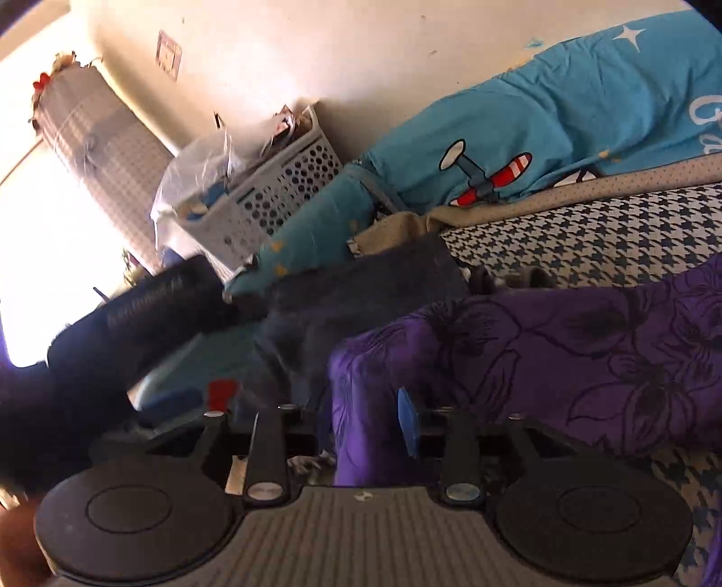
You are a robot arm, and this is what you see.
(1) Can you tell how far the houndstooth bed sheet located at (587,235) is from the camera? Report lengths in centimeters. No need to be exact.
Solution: ~28 centimeters
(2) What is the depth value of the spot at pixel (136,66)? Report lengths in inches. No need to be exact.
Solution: ~34 inches
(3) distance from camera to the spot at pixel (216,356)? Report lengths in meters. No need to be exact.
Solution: ~0.43 meters
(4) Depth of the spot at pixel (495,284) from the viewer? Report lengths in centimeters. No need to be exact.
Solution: ~24 centimeters
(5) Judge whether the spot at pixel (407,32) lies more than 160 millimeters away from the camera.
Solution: yes
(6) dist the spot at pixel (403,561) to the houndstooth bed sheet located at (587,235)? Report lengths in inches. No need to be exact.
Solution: ~14 inches
